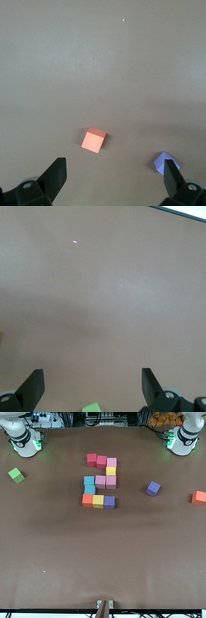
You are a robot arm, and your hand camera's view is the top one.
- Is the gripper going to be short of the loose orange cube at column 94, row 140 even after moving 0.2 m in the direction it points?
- yep
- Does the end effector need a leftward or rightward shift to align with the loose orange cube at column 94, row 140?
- left
